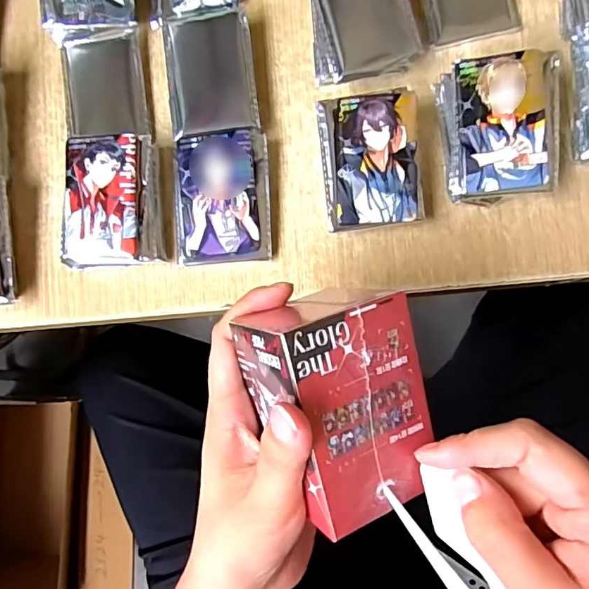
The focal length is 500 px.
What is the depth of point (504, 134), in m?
0.31
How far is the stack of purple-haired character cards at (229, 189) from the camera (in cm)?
35.7
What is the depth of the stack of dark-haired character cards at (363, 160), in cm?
34.7
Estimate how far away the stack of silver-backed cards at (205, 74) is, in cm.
36.4
